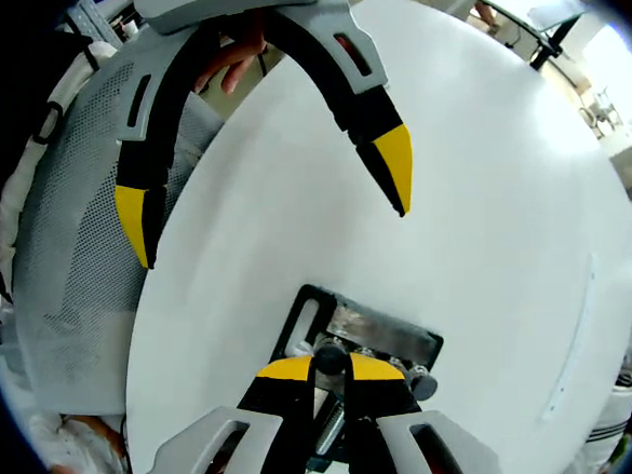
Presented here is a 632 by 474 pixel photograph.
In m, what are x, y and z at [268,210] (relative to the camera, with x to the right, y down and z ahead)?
(-0.043, -0.025, 0.205)

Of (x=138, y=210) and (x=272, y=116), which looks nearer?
(x=138, y=210)

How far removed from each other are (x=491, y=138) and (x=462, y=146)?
2.39 inches

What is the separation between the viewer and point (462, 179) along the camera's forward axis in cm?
20.4

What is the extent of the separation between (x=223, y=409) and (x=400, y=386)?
0.06m

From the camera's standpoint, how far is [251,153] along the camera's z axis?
0.712 ft

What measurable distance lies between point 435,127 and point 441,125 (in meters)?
0.01

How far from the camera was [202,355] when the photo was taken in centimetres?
18.3

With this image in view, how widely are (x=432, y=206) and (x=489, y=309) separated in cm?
12.4

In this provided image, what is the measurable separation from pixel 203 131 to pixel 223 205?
0.10m

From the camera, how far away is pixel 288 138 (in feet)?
0.72

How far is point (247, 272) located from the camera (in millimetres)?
196

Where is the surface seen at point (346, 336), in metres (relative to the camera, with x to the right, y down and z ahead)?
(0.020, 0.066, 0.142)

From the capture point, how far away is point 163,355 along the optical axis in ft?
0.60

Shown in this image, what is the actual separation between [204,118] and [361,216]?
0.20m

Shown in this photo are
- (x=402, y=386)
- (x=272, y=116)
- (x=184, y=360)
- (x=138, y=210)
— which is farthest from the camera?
(x=272, y=116)

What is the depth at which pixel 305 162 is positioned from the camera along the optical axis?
21.3 centimetres

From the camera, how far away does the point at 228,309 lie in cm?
19.1

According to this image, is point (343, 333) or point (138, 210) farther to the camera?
point (343, 333)

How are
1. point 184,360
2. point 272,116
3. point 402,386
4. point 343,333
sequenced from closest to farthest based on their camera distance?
point 402,386 < point 343,333 < point 184,360 < point 272,116

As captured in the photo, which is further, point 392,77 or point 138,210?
point 392,77

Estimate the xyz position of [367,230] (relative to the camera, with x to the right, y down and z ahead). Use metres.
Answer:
(0.045, -0.006, 0.198)

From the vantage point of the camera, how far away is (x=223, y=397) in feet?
0.57
